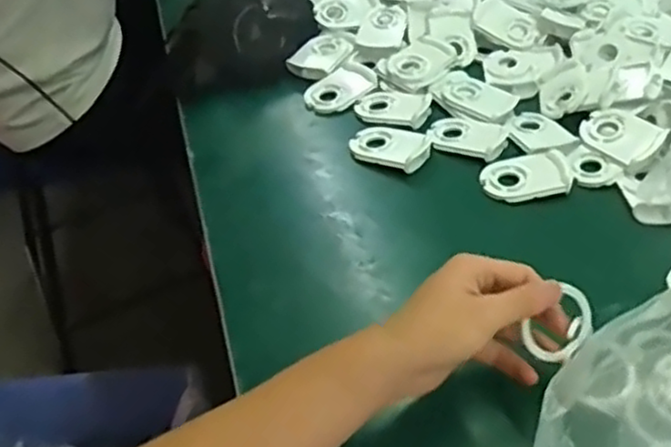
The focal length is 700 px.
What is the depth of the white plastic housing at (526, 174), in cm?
66.8
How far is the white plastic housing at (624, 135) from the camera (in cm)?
69.5
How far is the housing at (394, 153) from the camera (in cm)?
70.9
